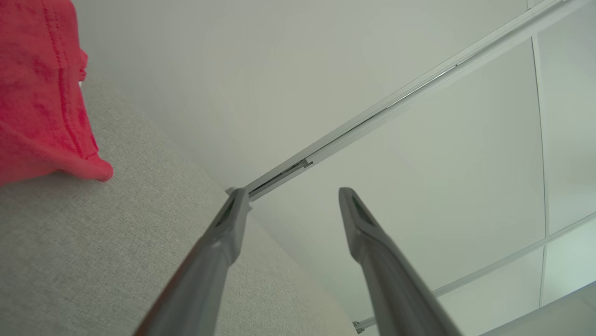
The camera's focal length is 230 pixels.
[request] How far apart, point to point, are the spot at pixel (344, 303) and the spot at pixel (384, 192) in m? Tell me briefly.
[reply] Close to 0.687 m.
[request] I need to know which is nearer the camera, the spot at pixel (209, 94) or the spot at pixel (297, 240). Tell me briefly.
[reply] Closer: the spot at pixel (209, 94)
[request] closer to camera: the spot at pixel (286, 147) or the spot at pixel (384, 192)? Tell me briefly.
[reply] The spot at pixel (286, 147), by the look of it.
